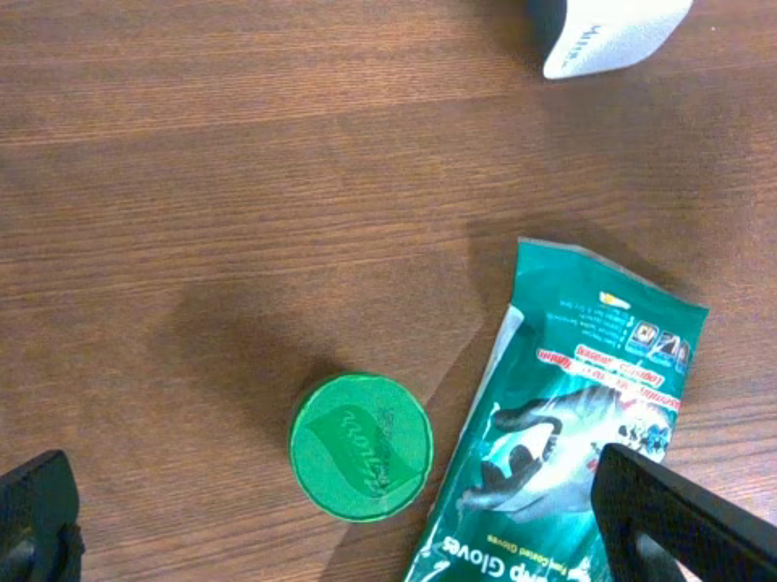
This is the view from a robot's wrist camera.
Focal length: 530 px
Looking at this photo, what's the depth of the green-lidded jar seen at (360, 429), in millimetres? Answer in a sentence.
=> In camera coordinates, the green-lidded jar seen at (360, 429) has a depth of 244 mm.
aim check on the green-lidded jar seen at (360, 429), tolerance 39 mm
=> No
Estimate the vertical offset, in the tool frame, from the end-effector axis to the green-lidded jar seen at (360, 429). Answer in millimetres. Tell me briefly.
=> You'd move 92 mm down.
